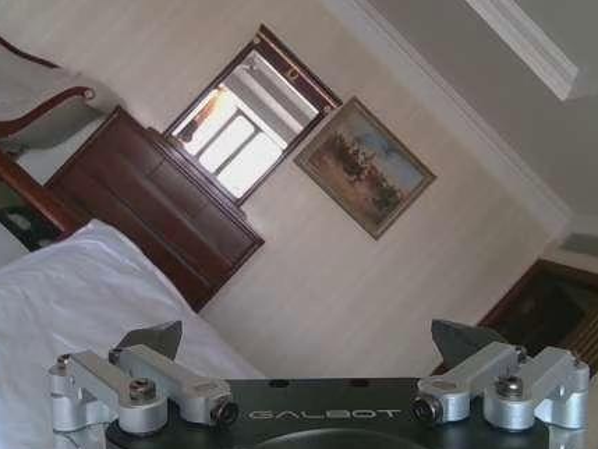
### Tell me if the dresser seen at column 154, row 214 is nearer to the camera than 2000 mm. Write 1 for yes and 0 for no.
0

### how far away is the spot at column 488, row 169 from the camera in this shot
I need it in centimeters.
387.8

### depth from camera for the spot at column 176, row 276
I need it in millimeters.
3219

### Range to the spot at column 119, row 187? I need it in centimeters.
312.5

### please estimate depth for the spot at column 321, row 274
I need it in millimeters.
3787

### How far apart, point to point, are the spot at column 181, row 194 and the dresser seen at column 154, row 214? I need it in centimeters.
19.7

